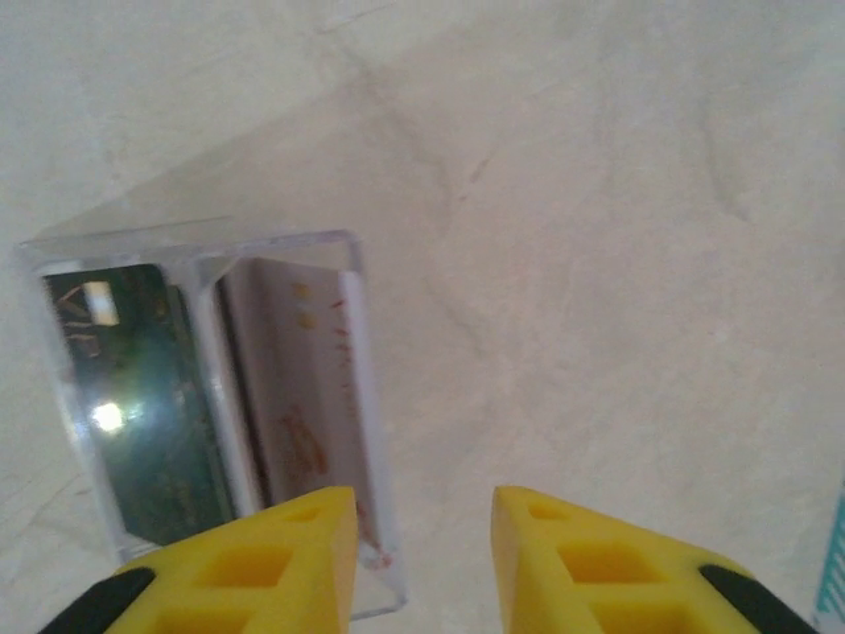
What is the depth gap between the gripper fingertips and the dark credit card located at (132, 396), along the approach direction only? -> Approximately 3.3 cm
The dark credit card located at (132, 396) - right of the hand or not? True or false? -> False
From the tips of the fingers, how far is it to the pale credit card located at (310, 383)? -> Approximately 5.7 cm
